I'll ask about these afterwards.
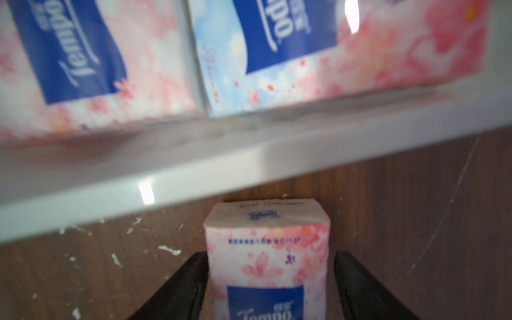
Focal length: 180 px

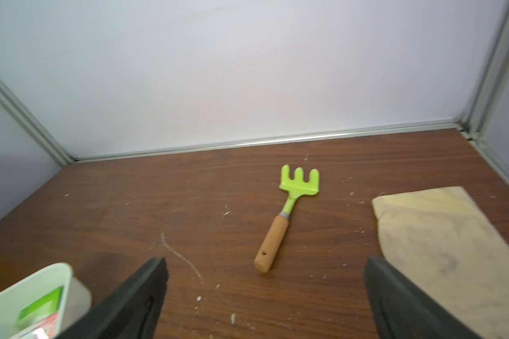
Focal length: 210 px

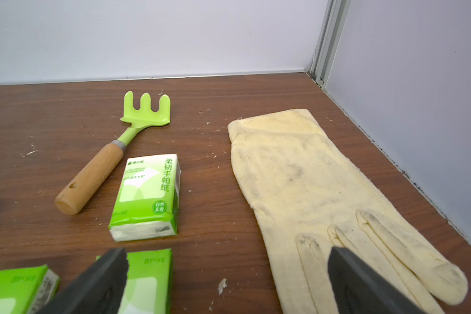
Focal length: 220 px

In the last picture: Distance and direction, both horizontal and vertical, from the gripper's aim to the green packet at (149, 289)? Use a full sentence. The in-plane displacement between the gripper axis and the green packet at (149, 289) amounts to 4.7 cm left and 5.9 cm down.
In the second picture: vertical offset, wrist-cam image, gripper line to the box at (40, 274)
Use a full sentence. In the eye-in-hand camera, the up/down gap between the gripper's aim and the box at (40, 274) is 23.2 cm down.
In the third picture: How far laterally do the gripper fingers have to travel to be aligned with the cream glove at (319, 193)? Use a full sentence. The arm's lateral step to align the jaws with the cream glove at (319, 193) is 9.8 cm right.
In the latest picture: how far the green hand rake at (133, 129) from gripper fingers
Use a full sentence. The separation between the fingertips and the green hand rake at (133, 129) measures 25.2 cm.
